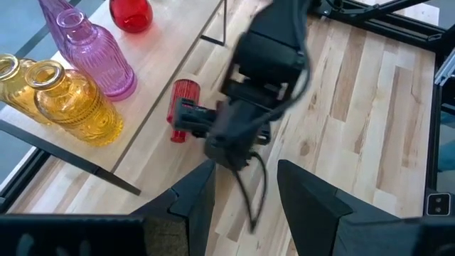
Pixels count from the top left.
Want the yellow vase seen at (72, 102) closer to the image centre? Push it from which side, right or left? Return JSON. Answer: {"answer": "left"}
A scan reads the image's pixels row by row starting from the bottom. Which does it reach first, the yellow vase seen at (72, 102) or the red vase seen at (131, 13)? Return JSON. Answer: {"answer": "the yellow vase"}
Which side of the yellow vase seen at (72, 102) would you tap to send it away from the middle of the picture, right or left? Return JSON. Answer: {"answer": "right"}
